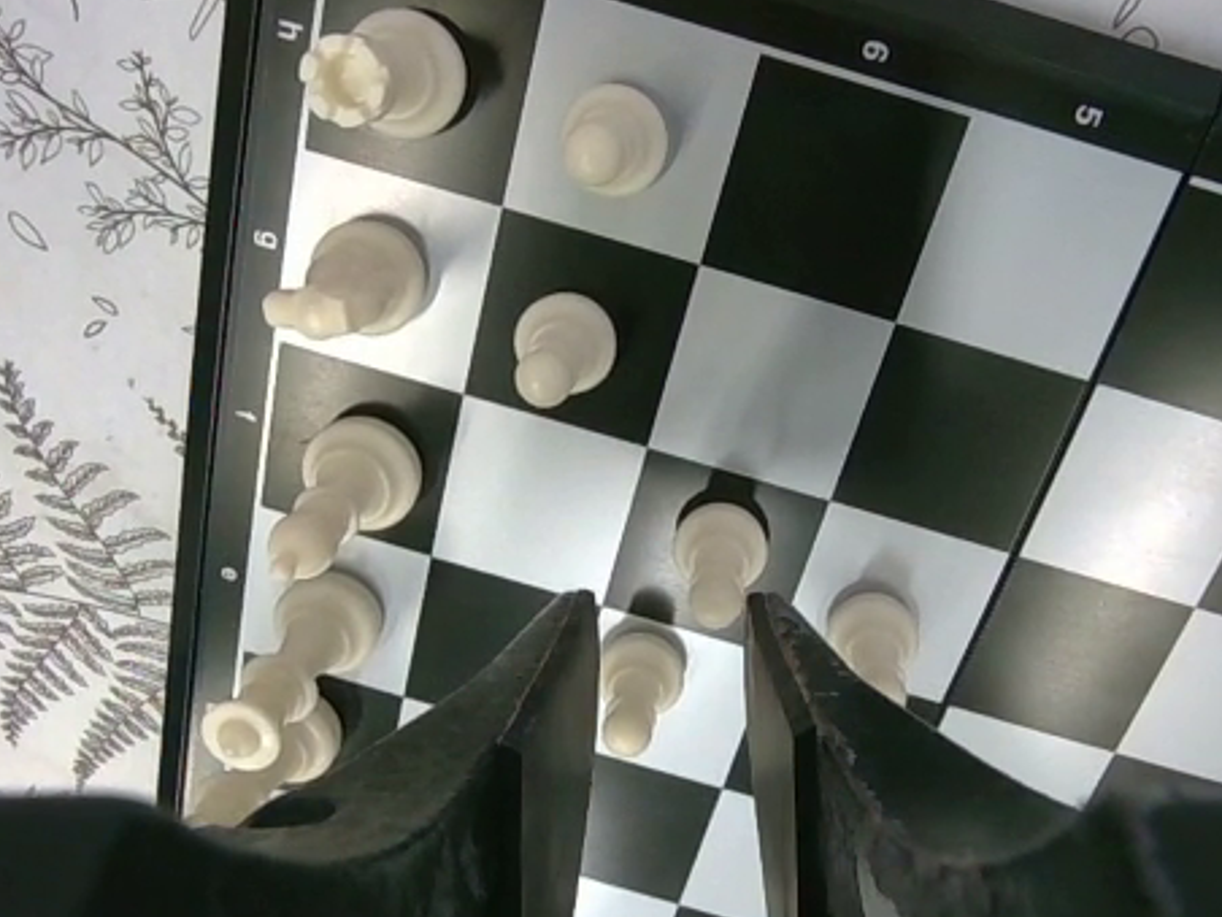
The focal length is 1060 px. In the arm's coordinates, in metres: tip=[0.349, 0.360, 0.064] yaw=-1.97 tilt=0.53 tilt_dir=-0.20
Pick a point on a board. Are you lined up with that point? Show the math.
Board: pixel (247, 233)
Spot straight below the gripper: (683, 550)
Gap right in the picture ~ -0.070 m
Gap up in the picture ~ 0.051 m
Picture right, in the arm's axes = (cos(yaw), sin(yaw)) = (cos(-1.97), sin(-1.97)) = (-0.389, -0.921)
Picture up, in the arm's axes = (-sin(yaw), cos(yaw)) = (0.921, -0.389)
Move = gap right * picture right + gap up * picture up = -0.070 * (-0.389, -0.921) + 0.051 * (0.921, -0.389) = (0.074, 0.045) m
New position = tip + move = (0.349, 0.360) + (0.074, 0.045) = (0.423, 0.405) m
Length of the move = sqrt(0.074**2 + 0.045**2) = 0.087 m
Lined up (within 0.02 m)? 0.087 >= 0.02, so no
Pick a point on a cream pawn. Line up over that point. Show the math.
Cream pawn: pixel (642, 688)
Spot straight below the gripper: (683, 550)
Gap right in the picture ~ -0.008 m
Gap up in the picture ~ -0.026 m
Picture right, in the arm's axes = (cos(yaw), sin(yaw)) = (cos(-1.97), sin(-1.97)) = (-0.389, -0.921)
Picture up, in the arm's axes = (-sin(yaw), cos(yaw)) = (0.921, -0.389)
Move = gap right * picture right + gap up * picture up = -0.008 * (-0.389, -0.921) + (-0.026) * (0.921, -0.389) = (-0.021, 0.017) m
New position = tip + move = (0.349, 0.360) + (-0.021, 0.017) = (0.328, 0.377) m
Length of the move = sqrt((-0.021)**2 + 0.017**2) = 0.027 m
Lined up already (within 0.02 m)? 0.027 >= 0.02, so no
